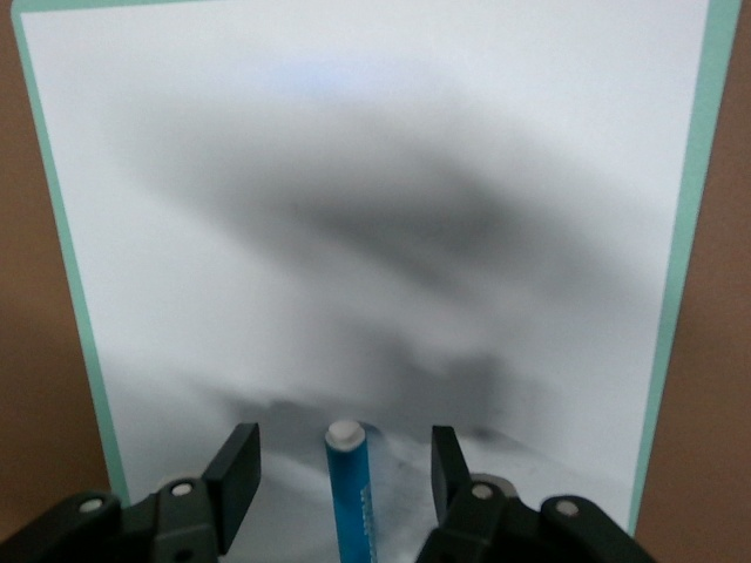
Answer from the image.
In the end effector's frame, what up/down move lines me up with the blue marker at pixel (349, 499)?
23 millimetres down
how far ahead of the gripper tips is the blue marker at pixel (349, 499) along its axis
5 millimetres
